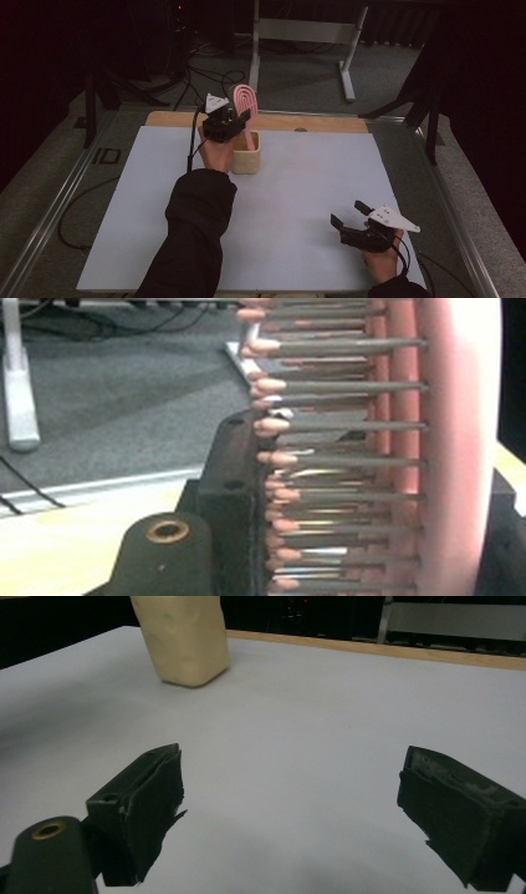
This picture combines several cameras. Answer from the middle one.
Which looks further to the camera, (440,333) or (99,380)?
(99,380)

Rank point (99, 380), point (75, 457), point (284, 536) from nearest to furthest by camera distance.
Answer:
point (284, 536) → point (75, 457) → point (99, 380)

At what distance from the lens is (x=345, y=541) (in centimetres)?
8.4

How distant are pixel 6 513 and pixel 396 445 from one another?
4.036 ft

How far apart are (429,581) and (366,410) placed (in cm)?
2.8

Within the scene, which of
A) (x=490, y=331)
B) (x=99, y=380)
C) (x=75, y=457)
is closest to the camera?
(x=490, y=331)

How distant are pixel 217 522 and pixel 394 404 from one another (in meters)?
0.034

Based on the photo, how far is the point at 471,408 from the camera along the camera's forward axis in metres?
0.067

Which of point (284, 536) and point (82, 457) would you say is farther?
point (82, 457)

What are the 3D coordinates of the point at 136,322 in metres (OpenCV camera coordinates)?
(-0.486, -0.479, 1.958)

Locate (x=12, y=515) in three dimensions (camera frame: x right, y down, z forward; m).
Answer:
(-0.554, 0.152, 1.148)

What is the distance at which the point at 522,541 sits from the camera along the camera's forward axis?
0.234 feet

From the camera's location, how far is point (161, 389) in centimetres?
162.5

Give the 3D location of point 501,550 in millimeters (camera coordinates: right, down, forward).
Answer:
(37, 16, 77)

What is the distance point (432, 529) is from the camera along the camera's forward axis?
7.3 centimetres

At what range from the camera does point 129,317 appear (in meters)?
1.982

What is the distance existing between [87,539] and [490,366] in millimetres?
331

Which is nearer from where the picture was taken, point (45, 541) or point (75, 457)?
point (45, 541)

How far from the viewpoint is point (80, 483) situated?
124.8 cm

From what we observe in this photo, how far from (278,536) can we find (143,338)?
6.172 feet

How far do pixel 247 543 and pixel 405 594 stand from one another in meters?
0.026

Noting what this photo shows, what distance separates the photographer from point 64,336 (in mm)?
1774

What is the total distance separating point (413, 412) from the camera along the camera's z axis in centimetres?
7.1
